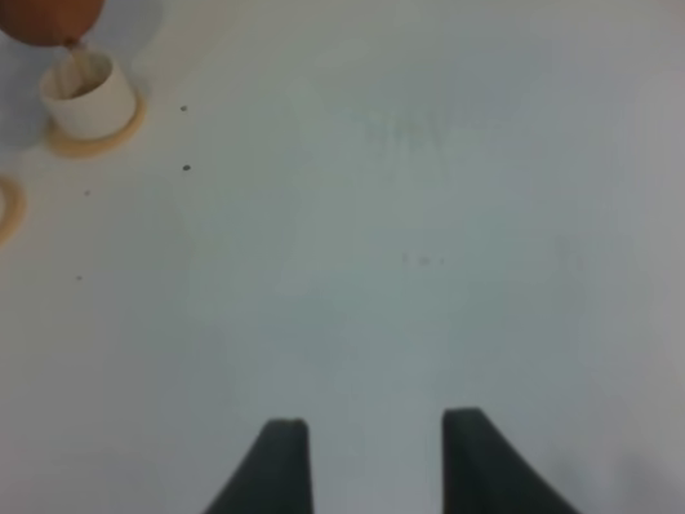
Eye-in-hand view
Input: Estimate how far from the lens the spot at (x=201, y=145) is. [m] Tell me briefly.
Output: Relative to the camera, the spot at (x=201, y=145) sits at a depth of 0.439 m.
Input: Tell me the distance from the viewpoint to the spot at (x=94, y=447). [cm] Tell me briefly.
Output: In camera coordinates, the spot at (x=94, y=447) has a depth of 32.4 cm.
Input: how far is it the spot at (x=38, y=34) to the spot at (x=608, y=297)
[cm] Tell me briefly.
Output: The spot at (x=38, y=34) and the spot at (x=608, y=297) sit about 32.6 cm from each other.
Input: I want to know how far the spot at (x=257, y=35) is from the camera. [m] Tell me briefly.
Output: The spot at (x=257, y=35) lies at roughly 0.500 m from the camera.
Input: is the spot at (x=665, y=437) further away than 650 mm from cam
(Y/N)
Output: N.
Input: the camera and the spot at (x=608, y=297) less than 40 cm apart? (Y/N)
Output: Y.
